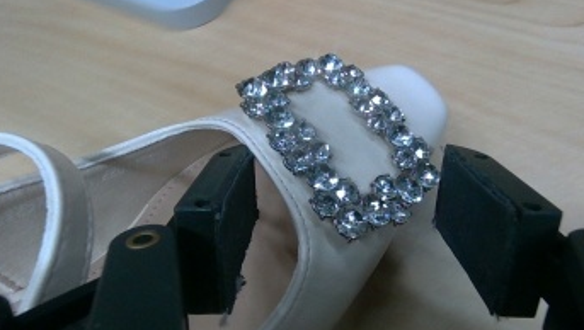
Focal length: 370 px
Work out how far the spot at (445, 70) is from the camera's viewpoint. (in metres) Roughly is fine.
0.16 m
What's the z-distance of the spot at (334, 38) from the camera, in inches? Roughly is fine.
7 in
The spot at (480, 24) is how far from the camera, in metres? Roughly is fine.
0.17 m
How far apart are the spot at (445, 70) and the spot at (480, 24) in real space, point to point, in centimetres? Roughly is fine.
3 cm
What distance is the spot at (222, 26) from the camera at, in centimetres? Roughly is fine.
18 cm
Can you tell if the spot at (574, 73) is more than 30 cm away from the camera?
No
